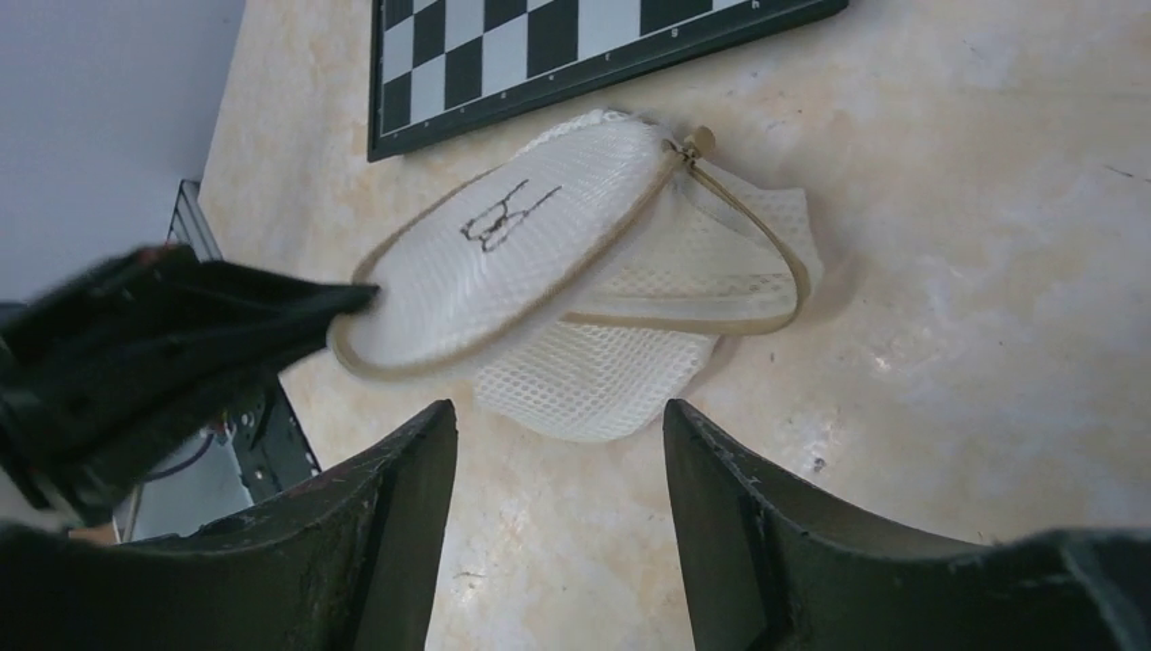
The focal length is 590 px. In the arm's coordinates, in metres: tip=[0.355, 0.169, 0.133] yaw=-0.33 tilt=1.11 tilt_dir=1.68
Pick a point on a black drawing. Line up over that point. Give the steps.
Black drawing: pixel (489, 236)
Going straight down, the gripper lands at: (753, 398)
Offset right in the picture ≈ -0.061 m
Offset up in the picture ≈ 0.060 m
Picture right, in the arm's axes = (cos(yaw), sin(yaw)) = (cos(-0.33), sin(-0.33)) = (0.946, -0.324)
Picture up, in the arm's axes = (-sin(yaw), cos(yaw)) = (0.324, 0.946)
Move = offset right × picture right + offset up × picture up = -0.061 × (0.946, -0.324) + 0.060 × (0.324, 0.946) = (-0.038, 0.077) m
New position = tip + move = (0.355, 0.169) + (-0.038, 0.077) = (0.317, 0.246) m
Length of the move = √((-0.038)² + 0.077²) = 0.086 m
Lined up before the move (within 0.02 m)? 0.086 ≥ 0.02, so no
